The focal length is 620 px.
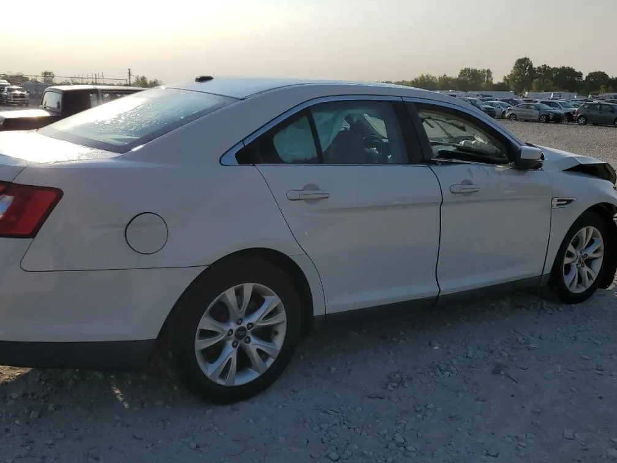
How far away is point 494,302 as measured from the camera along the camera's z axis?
16.4 feet

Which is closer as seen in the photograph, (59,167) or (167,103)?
(59,167)

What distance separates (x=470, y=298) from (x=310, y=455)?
70.9 inches

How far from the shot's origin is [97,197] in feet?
8.71

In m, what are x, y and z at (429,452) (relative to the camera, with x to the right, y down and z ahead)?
(0.57, 1.04, 2.96)

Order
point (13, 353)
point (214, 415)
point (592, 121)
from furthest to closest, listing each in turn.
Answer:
point (592, 121) → point (214, 415) → point (13, 353)

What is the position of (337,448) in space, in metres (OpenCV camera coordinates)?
(0.14, 1.02, 2.94)

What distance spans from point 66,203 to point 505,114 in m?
47.1

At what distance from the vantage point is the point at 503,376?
3774 mm

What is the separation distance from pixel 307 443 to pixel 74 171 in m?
1.65

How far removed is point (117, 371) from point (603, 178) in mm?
4007

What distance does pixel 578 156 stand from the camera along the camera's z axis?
505 centimetres

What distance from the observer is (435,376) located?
3726 mm

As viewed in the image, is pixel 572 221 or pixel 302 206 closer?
pixel 302 206

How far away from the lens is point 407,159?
12.5 feet

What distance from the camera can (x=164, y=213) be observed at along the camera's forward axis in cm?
279

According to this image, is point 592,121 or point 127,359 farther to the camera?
point 592,121

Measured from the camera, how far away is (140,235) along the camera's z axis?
2.74 m

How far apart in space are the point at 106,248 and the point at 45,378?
3.75 feet

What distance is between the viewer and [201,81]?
392 cm

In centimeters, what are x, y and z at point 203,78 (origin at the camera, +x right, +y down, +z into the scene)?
(-68, -99, 400)

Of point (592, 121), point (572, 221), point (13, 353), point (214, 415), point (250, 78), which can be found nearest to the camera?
point (13, 353)

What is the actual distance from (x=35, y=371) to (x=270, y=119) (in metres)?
1.91
